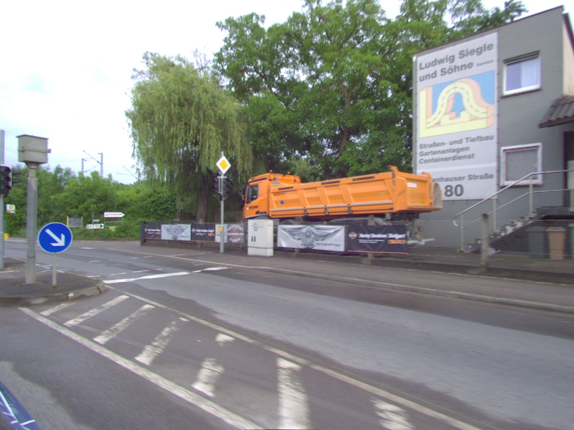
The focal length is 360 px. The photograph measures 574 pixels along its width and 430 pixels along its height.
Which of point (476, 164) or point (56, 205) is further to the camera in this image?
point (56, 205)

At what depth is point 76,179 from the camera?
115 feet

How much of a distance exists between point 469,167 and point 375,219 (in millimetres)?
5487

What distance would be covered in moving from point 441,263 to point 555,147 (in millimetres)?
6432

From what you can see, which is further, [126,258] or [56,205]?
[56,205]

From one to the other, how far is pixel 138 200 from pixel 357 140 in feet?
96.1

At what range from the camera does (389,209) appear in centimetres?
1146

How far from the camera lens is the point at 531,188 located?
12445mm

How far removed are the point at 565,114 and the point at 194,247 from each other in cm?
1474

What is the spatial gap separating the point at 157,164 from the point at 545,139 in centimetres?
2058

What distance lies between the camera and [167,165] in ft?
70.1

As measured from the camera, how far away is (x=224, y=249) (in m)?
19.0

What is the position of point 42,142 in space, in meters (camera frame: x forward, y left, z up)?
(7.61, 5.26, 1.52)

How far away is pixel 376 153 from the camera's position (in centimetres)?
1924

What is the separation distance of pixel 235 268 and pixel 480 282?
22.7 ft

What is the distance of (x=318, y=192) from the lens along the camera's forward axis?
13.4 m

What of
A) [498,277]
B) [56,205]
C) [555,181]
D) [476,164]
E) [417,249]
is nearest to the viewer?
[498,277]

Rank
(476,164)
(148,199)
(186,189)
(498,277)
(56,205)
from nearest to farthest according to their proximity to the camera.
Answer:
(498,277)
(476,164)
(186,189)
(56,205)
(148,199)

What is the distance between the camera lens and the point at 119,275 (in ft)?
34.0

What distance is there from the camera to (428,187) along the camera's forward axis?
507 inches

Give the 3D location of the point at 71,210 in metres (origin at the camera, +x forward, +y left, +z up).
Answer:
(37.06, 22.46, 0.45)

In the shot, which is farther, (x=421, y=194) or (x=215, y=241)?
(x=215, y=241)

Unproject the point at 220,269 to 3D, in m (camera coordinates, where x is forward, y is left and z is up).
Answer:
(11.65, 2.19, -1.72)
